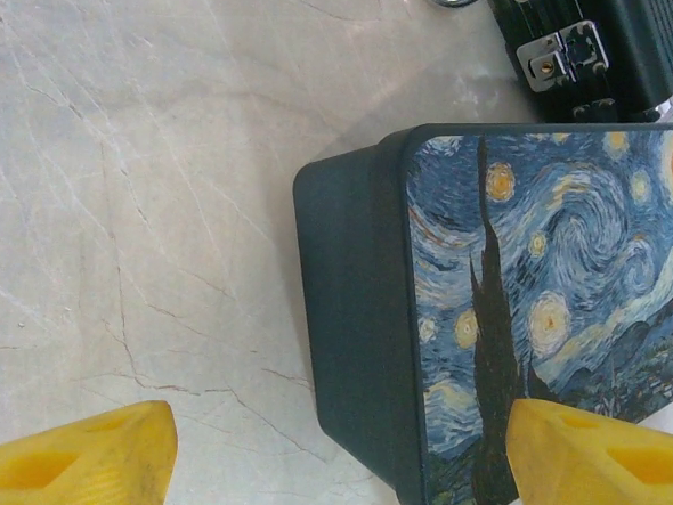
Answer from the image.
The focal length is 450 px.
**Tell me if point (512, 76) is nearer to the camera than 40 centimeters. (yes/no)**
yes

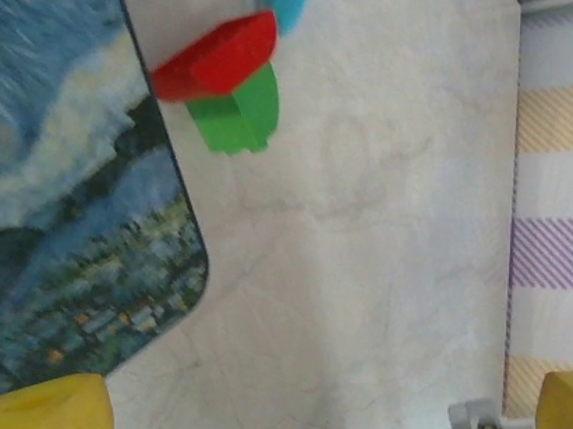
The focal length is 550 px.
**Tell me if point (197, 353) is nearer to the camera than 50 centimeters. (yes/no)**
yes

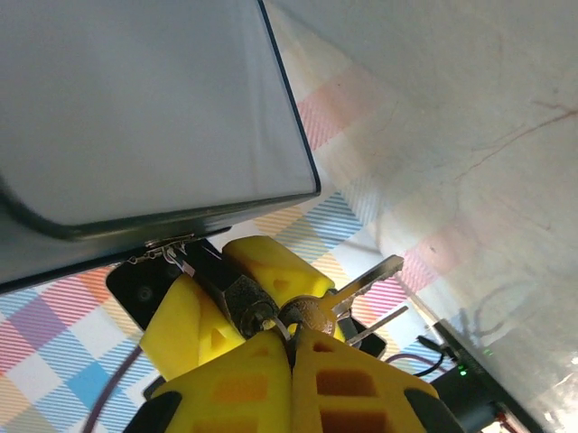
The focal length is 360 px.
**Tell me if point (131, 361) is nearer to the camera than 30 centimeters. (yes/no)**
no

